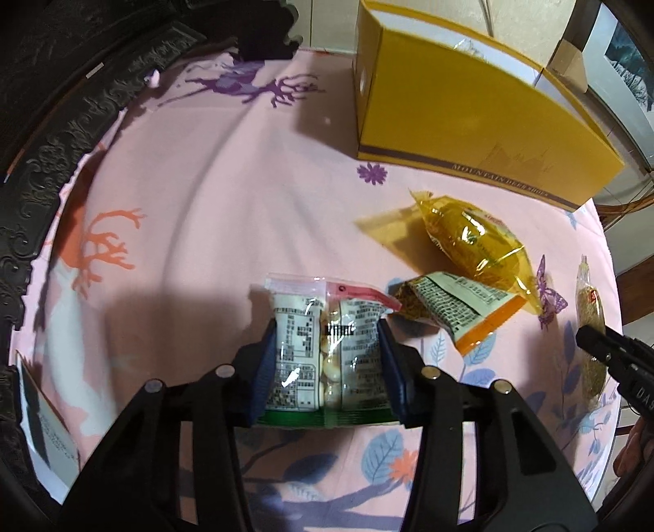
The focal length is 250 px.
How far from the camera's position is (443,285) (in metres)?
0.134

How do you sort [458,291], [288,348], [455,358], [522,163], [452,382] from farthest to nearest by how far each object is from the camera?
[522,163]
[455,358]
[458,291]
[288,348]
[452,382]

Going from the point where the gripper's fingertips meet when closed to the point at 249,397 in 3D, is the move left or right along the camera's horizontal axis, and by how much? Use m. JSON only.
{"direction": "left", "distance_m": 0.024}

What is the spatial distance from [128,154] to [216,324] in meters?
0.226

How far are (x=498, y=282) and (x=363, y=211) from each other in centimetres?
11.1

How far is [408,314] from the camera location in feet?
0.472

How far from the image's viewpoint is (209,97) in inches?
9.84

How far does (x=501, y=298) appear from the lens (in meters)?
0.115

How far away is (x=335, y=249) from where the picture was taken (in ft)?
0.570

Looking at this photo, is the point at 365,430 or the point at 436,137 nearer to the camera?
the point at 365,430

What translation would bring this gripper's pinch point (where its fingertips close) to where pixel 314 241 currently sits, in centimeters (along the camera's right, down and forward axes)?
(-0.8, -4.8, 4.4)

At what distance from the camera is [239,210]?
0.593ft

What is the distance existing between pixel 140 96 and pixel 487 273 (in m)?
0.496

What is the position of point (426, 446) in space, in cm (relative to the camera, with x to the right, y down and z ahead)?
(2.5, 4.7, 4.7)

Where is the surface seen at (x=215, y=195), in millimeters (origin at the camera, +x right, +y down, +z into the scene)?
(-89, -52, 183)

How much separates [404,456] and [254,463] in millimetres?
95

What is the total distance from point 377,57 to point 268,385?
0.616ft

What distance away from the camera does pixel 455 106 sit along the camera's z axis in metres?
0.141

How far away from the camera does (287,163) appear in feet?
0.668

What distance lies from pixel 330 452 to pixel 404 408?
91mm

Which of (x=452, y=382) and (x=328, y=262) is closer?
(x=452, y=382)

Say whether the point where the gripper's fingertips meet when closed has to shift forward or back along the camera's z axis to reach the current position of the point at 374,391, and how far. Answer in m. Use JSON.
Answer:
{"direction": "back", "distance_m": 0.033}

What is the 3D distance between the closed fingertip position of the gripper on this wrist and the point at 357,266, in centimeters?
5.4

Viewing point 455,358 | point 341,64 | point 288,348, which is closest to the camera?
point 288,348

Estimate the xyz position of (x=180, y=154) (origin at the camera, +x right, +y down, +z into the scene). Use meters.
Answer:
(-0.146, -0.107, 0.205)

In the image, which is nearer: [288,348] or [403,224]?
[288,348]

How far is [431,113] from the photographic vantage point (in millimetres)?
152
